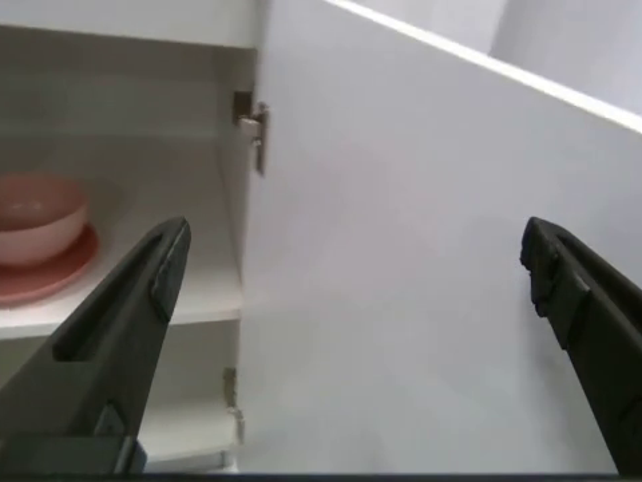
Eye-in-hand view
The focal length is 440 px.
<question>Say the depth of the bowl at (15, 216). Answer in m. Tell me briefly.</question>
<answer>Close to 0.542 meters.</answer>
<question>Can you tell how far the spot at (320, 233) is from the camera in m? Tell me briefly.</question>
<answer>Around 0.276 meters.</answer>
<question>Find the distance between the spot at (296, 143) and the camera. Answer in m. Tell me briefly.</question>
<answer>Approximately 0.291 meters.</answer>
